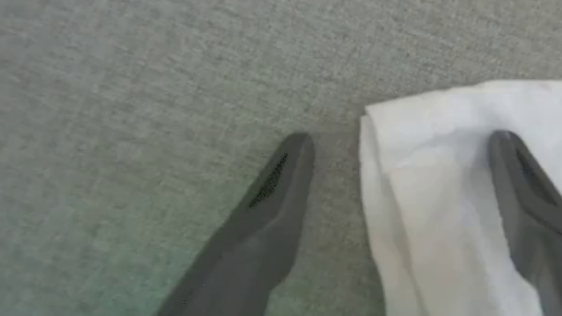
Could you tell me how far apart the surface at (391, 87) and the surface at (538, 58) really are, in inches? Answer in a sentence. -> The estimated distance from the surface at (538, 58) to the surface at (391, 87) is 1.6 inches.
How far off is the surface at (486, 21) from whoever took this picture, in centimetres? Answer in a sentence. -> The surface at (486, 21) sits 10.9 centimetres from the camera.
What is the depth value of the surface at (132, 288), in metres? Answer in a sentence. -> The surface at (132, 288) sits 0.108 metres from the camera.
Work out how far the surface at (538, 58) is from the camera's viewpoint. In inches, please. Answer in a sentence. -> The camera sees the surface at (538, 58) at a depth of 4.2 inches.
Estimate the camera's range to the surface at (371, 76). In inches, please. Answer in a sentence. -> Measured from the camera, the surface at (371, 76) is 4.4 inches away.
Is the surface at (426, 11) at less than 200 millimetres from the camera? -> yes
